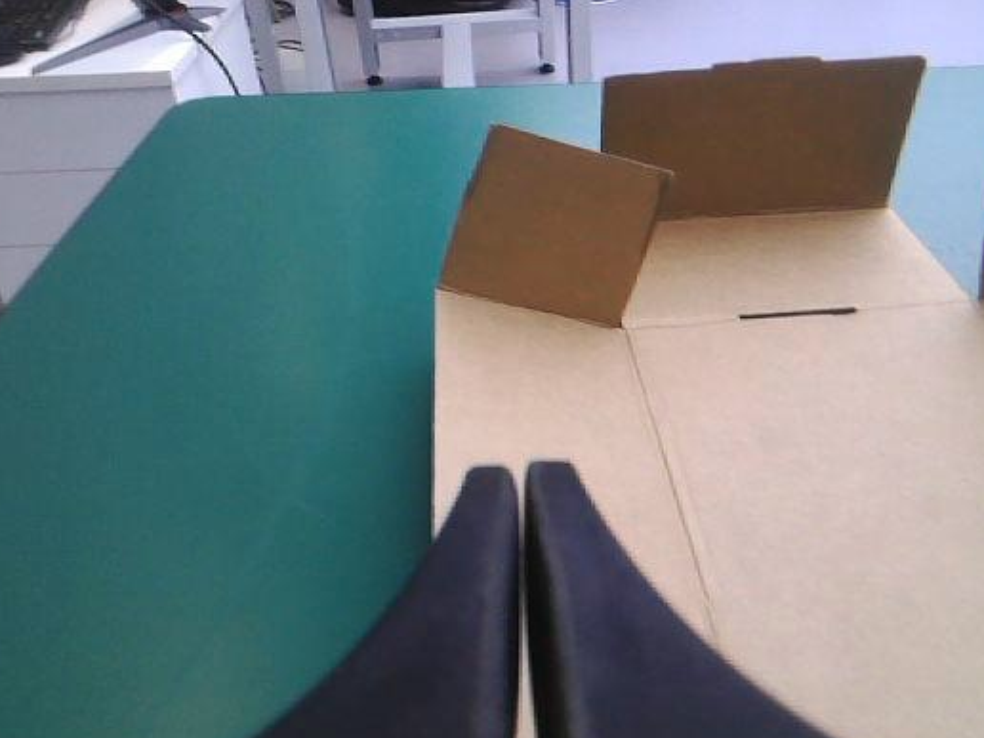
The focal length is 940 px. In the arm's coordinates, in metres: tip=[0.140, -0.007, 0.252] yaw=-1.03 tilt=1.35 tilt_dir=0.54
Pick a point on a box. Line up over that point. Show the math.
Box: pixel (855, 464)
Spot straight below the gripper: below the picture
Gap right in the picture ≈ 0.129 m
Gap up in the picture ≈ 0.177 m
Picture right, in the arm's axes = (cos(yaw), sin(yaw)) = (cos(-1.03), sin(-1.03)) = (0.515, -0.857)
Picture up, in the arm's axes = (-sin(yaw), cos(yaw)) = (0.857, 0.515)
Move = gap right · picture right + gap up · picture up = 0.129 · (0.515, -0.857) + 0.177 · (0.857, 0.515) = (0.218, -0.019) m
New position = tip + move = (0.140, -0.007) + (0.218, -0.019) = (0.358, -0.026) m
Length of the move = √(0.218² + (-0.019)²) = 0.219 m
Lined up already (within 0.02 m)? 0.219 ≥ 0.02, so no
